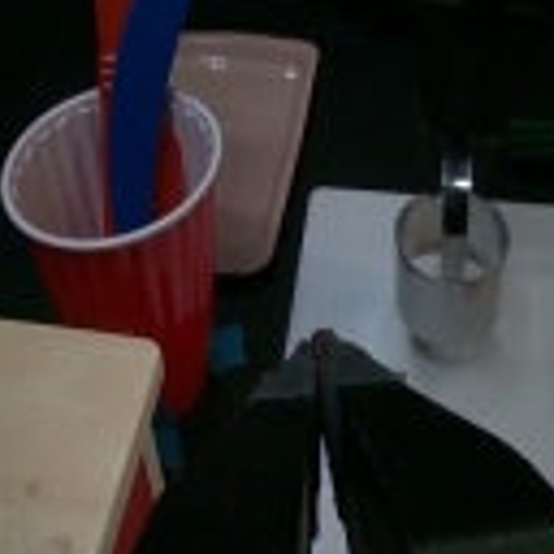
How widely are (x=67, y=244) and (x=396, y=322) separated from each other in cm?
18.4

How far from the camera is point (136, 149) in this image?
0.32 meters

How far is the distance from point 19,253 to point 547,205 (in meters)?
0.34

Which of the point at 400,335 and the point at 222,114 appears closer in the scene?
the point at 400,335

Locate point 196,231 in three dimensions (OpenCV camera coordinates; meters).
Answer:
(-0.034, -0.015, 0.289)

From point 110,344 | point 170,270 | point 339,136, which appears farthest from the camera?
point 339,136

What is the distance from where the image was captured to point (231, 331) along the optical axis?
0.38 m

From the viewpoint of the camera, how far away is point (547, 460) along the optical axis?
0.31 m

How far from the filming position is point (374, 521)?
0.10 metres

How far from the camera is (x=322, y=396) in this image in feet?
0.41

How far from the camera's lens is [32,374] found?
0.23 metres

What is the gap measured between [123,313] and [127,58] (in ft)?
0.29

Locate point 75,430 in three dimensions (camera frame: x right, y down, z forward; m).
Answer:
(-0.063, 0.036, 0.215)

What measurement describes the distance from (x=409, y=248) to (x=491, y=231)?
0.139 feet

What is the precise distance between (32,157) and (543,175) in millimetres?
313

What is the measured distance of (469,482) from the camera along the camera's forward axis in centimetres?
8.3

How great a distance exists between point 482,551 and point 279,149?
0.41 m

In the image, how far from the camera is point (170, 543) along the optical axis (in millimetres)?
77

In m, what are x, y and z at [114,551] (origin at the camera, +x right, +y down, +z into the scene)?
(-0.050, 0.064, 0.213)

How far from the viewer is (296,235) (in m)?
0.42

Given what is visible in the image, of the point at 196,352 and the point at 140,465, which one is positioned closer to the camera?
the point at 140,465

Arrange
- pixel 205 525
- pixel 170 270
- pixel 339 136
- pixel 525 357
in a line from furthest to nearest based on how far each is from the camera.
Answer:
pixel 339 136 → pixel 525 357 → pixel 170 270 → pixel 205 525

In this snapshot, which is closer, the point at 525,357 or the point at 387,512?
the point at 387,512
